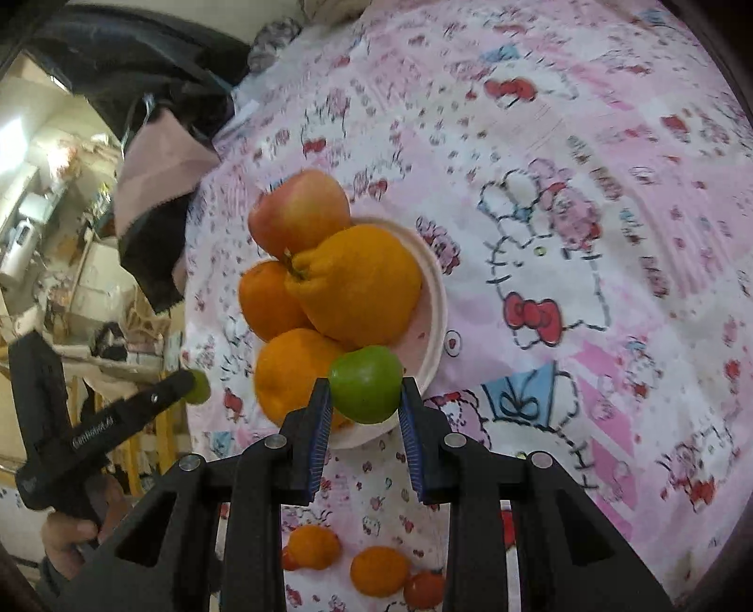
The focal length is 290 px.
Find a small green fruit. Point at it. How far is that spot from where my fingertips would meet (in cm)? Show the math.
Where the fingertips would meet: at (367, 393), depth ~ 12.9 cm
Small green fruit: at (367, 377), depth ~ 11.7 cm
Forward = object depth - fingertip depth = 11.7 - 12.9 = -1.2 cm
Right of the fingertips ~ 0.0 cm
Down from the fingertips ~ -1.0 cm
Straight-line distance = sqrt(forward**2 + right**2 + down**2) = sqrt((-1.2)**2 + 0.0**2 + (-1.0)**2) = 1.6 cm
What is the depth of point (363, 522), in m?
0.192
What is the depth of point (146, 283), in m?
0.473
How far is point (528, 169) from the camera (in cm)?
17.9
